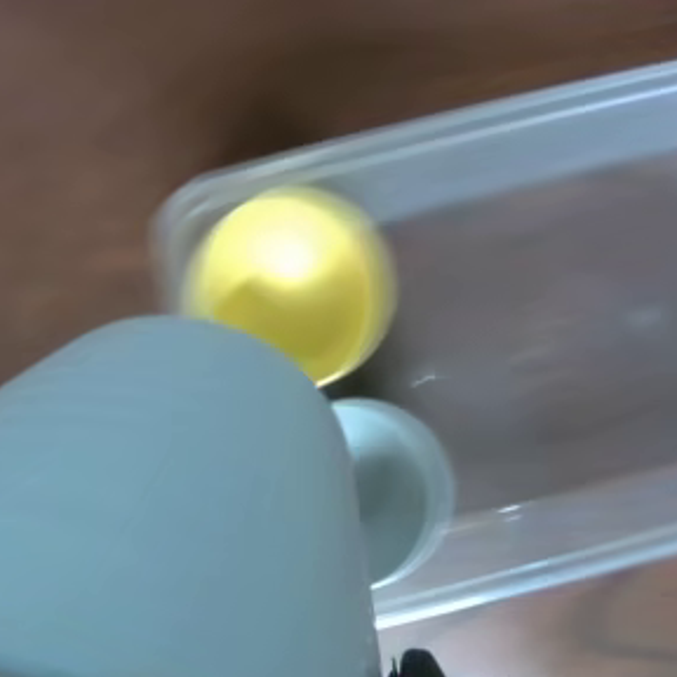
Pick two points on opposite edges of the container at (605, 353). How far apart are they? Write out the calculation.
True size ≈ 19.2 cm
Endpoints: (540, 92), (657, 557)
Size in pixels = √((657 − 540)² + (557 − 92)²) = 479 px
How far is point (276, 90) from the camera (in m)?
0.386
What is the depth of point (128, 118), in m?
0.383
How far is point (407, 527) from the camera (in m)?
0.312
